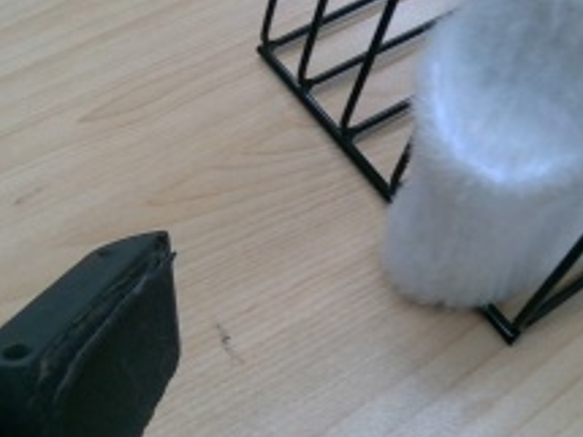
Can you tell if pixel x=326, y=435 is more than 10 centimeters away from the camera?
Yes.
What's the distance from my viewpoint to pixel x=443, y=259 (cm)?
15.7 centimeters.
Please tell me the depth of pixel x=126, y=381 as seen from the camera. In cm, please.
8.3 centimeters.
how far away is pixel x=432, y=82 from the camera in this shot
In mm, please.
130 millimeters.
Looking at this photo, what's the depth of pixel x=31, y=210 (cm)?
22.7 centimeters.
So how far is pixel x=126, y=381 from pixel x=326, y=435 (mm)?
98 millimeters.
